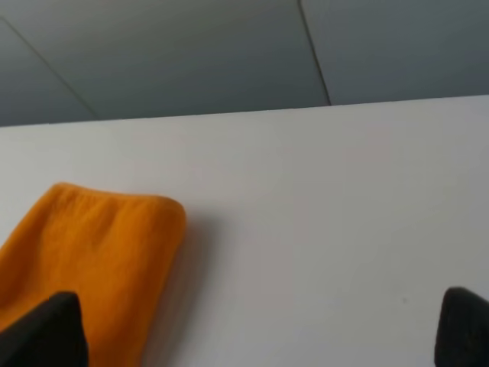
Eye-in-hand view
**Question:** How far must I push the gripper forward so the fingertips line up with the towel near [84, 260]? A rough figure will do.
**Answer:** 27 cm

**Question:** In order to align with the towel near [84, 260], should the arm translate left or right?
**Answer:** left

